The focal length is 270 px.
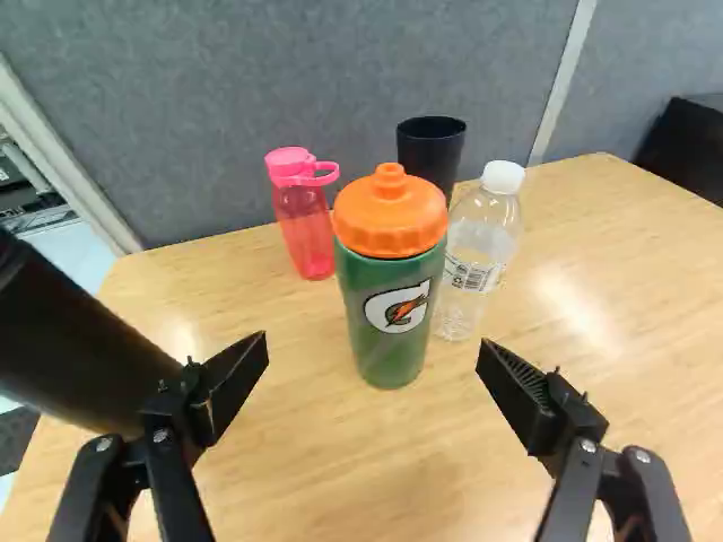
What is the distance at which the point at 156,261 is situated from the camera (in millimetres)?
440

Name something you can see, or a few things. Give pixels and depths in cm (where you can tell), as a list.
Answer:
- clear plastic bottle (480, 243)
- pink bottle (306, 226): 33.1 cm
- green bottle (388, 311): 17.7 cm
- dark cup (430, 153): 31.9 cm

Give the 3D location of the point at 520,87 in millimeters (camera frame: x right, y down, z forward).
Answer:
(280, -367, 498)

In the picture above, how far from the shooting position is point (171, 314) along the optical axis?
358 mm

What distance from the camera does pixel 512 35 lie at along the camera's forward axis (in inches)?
17.19

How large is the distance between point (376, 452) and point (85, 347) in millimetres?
221

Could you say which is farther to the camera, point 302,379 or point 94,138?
point 94,138

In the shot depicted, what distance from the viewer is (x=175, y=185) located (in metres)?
0.435

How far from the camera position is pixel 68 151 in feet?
1.162

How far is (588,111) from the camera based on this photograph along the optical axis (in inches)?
22.50

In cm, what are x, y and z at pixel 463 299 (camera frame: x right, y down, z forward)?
(8.7, 1.7, 25.4)

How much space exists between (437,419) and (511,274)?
9.08 inches

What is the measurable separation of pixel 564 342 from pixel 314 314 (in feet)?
0.967

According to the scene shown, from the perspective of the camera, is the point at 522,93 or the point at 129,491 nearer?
the point at 129,491

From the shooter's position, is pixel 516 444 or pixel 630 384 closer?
pixel 516 444

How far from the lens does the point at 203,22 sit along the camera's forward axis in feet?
1.056

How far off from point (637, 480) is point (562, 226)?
45.4 cm

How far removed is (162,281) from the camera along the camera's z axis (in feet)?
1.326
